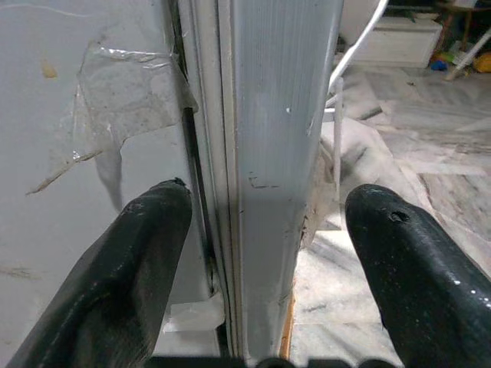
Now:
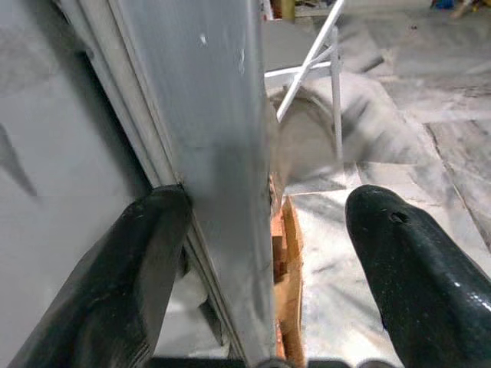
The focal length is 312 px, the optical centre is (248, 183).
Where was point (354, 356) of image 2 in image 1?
out of view
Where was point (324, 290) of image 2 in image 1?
[313, 330]
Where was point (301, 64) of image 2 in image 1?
hidden
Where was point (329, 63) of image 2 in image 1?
[333, 109]
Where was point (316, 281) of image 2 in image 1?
[306, 321]
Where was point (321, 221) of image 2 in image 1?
[314, 259]
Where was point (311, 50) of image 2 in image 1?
hidden
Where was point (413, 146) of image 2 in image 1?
[407, 195]
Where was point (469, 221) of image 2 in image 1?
hidden
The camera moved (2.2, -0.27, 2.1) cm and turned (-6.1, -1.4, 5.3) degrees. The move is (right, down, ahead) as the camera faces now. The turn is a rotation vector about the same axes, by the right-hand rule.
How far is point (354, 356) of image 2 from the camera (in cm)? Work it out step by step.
Same point in image 1: out of view, so can't triangulate
Depth ≈ 70.5 cm
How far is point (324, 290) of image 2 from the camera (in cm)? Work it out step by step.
Same point in image 1: (313, 330)
Lens distortion: small
With the camera's turn undone = (313, 330) rotated by (6.1, 1.4, -5.3) degrees = (329, 285)
Parallax in x = 329 - 324 = 5 px, too small to triangulate
Depth ≈ 80.6 cm
